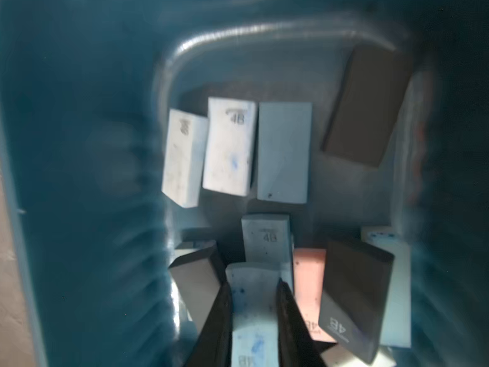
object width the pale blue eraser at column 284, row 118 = 24 mm
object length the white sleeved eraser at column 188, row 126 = 46 mm
